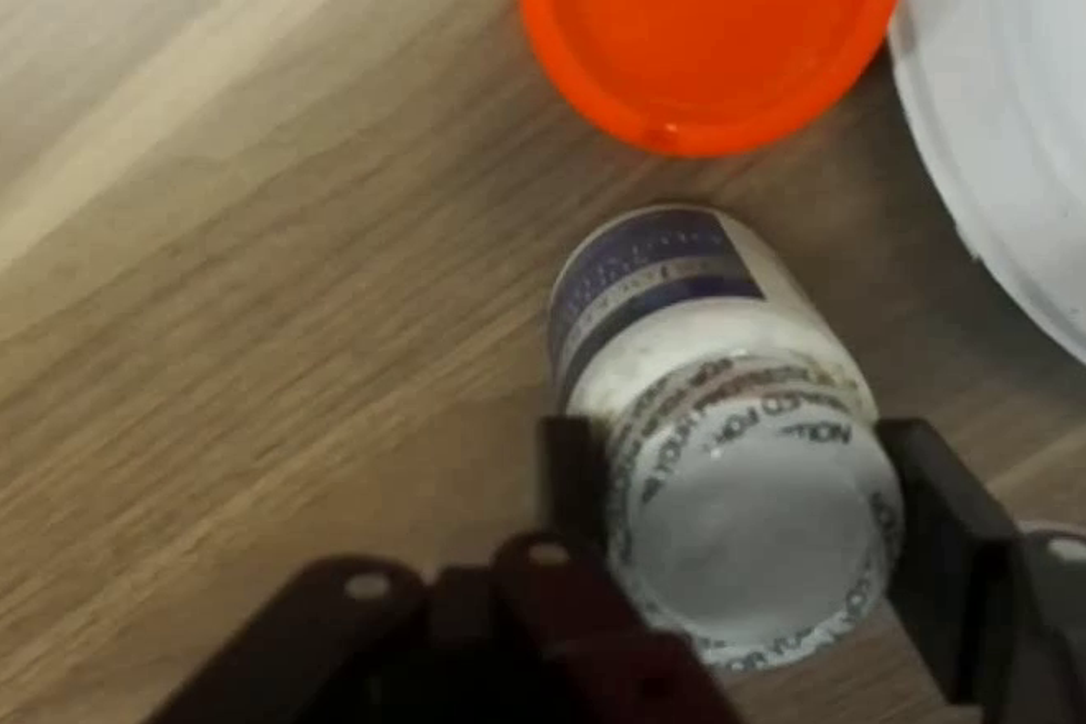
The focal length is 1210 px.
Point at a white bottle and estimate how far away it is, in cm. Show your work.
Location: (752, 547)
Edge pixels: (607, 471), (867, 388)
Size in pixels = √((867 − 607)² + (471 − 388)²) = 273 px
Real size ≈ 3.7 cm
Depth = focal length × real size / size in pixels = 1210 × 3.7 / 273 = 16.4 cm
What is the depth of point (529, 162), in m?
0.223
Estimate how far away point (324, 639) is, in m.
0.110
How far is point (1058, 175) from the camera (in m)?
0.209
